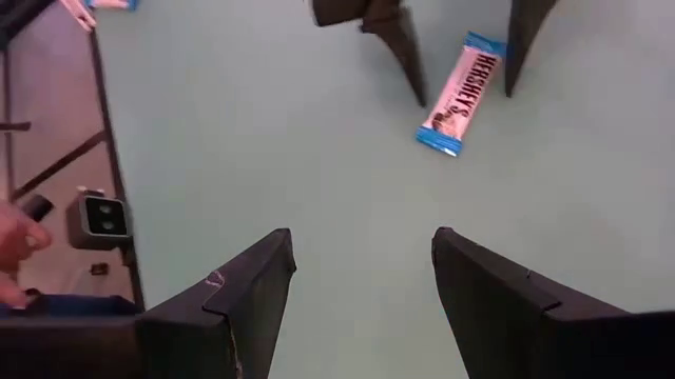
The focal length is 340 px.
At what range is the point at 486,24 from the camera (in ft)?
0.891

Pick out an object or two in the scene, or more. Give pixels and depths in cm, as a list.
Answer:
- bar [458,95]: 26.5 cm

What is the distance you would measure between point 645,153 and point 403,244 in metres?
0.168

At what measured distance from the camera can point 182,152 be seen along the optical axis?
35.9 cm

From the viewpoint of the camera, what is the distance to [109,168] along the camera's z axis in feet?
1.301

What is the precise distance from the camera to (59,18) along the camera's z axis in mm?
512

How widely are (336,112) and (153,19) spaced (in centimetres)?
29.9

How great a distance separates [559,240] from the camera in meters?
0.224

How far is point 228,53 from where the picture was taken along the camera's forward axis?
36.7cm

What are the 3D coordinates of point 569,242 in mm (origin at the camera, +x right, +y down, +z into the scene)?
(152, 34, 222)

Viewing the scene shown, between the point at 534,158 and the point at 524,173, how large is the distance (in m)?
0.012

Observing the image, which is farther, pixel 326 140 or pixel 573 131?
pixel 326 140

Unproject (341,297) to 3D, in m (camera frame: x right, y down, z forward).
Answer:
(0.004, 0.084, 0.269)

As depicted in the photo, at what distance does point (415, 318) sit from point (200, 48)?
35.5cm

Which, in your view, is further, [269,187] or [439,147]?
[269,187]

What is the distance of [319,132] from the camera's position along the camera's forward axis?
0.306m

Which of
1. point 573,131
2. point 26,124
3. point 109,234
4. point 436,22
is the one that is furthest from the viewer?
point 26,124

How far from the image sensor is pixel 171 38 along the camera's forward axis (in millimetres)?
406
